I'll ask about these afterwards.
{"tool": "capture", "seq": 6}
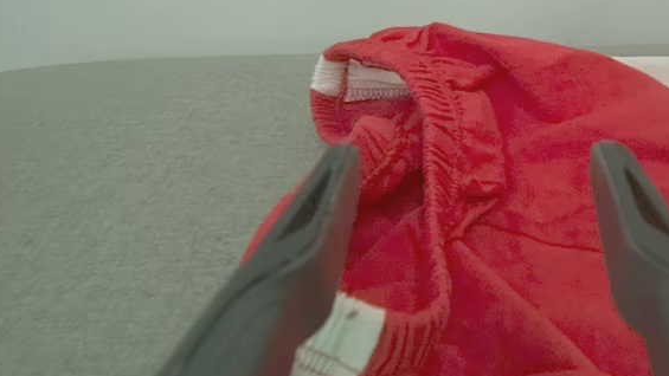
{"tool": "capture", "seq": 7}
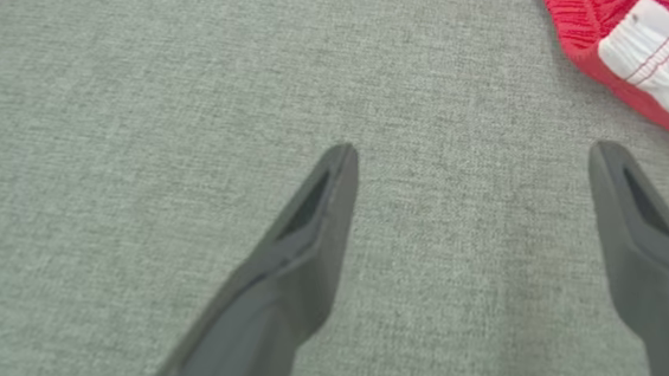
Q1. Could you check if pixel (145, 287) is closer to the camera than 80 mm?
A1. no

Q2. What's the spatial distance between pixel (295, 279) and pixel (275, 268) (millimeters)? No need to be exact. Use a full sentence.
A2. The real-world distance between pixel (295, 279) and pixel (275, 268) is approximately 3 mm.

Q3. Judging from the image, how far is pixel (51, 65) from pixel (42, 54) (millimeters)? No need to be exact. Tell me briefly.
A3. Straight-line distance, pixel (51, 65) to pixel (42, 54): 7 mm.

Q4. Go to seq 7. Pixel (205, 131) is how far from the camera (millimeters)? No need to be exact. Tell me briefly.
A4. Pixel (205, 131) is at a depth of 189 mm.

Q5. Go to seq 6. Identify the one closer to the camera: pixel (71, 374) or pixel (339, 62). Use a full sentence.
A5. Of pixel (71, 374) and pixel (339, 62), the shallower in depth is pixel (71, 374).

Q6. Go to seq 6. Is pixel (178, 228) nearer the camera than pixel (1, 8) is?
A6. yes

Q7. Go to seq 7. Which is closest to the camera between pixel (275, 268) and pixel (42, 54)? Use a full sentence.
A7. Of pixel (275, 268) and pixel (42, 54), the camera is closer to pixel (275, 268).

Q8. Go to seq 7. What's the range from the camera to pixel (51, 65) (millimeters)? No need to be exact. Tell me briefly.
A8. The picture puts pixel (51, 65) at a depth of 212 mm.

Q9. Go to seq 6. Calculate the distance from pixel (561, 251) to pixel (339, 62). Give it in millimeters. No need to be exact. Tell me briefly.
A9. Straight-line distance, pixel (561, 251) to pixel (339, 62): 130 mm.

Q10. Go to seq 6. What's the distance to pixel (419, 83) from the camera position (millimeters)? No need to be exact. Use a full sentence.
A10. The estimated depth of pixel (419, 83) from the camera is 219 mm.

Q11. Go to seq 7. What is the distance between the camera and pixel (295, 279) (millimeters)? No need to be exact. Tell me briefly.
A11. Along the camera's viewing axis, pixel (295, 279) is 85 mm out.

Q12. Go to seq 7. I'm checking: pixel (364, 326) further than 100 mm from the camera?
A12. yes

